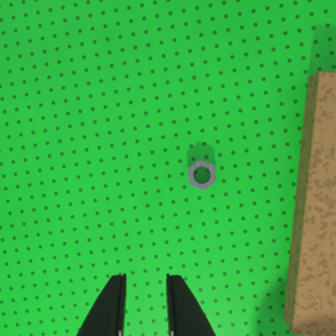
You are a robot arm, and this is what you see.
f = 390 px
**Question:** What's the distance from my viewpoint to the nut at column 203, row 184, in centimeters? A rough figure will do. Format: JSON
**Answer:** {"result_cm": 28}

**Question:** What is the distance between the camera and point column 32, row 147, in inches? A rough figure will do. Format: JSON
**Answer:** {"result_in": 12}

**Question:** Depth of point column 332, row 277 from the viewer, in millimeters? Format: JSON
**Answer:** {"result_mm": 261}

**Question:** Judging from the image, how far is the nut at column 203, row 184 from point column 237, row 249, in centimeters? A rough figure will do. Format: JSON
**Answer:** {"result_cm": 6}

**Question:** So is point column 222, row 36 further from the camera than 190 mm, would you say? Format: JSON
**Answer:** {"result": true}

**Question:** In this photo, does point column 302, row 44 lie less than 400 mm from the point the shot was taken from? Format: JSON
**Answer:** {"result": true}

